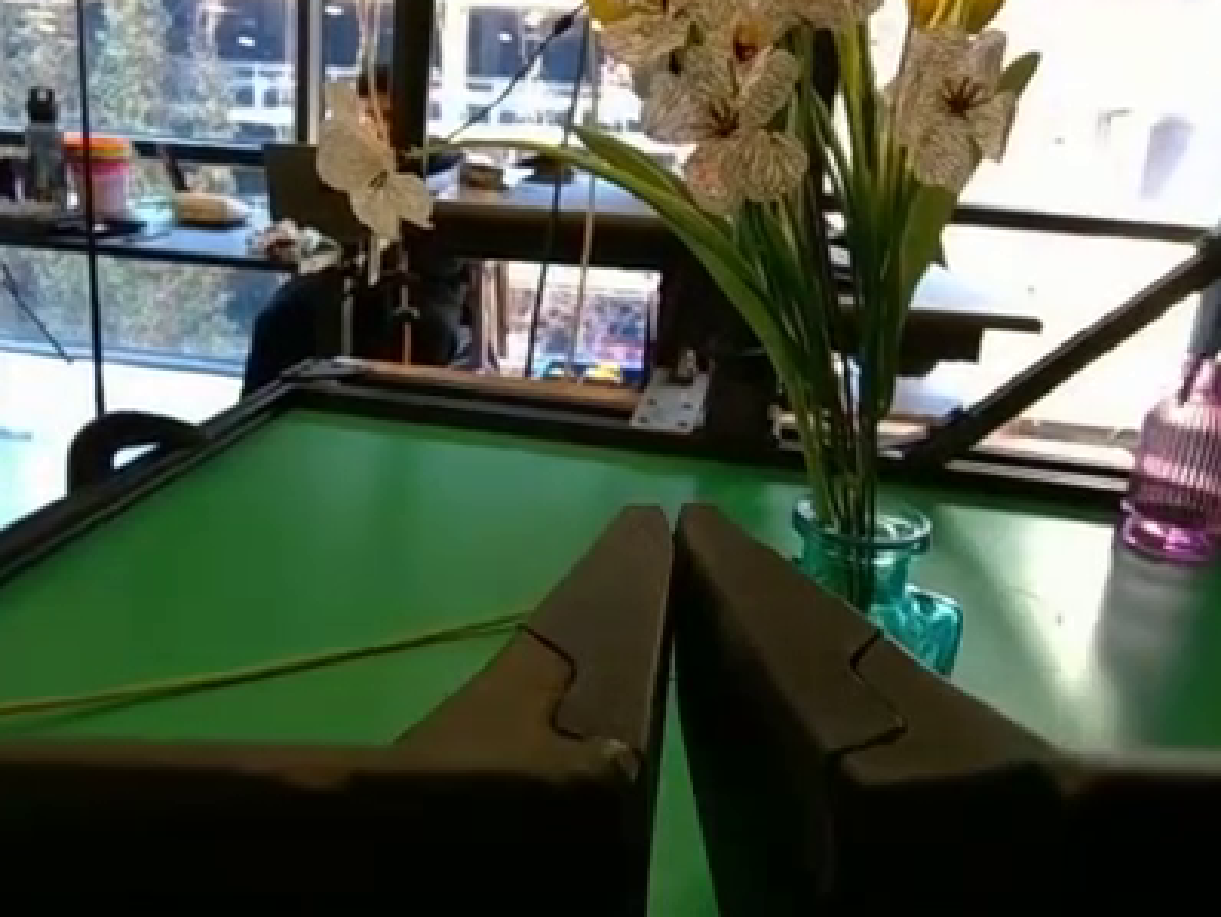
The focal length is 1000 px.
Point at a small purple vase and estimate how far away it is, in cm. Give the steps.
Location: (1185, 455)
Endpoints: (1162, 560), (1212, 361)
Span in the image = sqrt((1212 - 1162)**2 + (560 - 361)**2) = 205 px
Real span ~ 13.9 cm
Depth = focal length * real span / span in the image = 1000 * 13.9 / 205 = 67.8 cm
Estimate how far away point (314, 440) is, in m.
0.742
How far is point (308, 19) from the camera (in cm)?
331.0
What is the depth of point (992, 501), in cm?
72.4
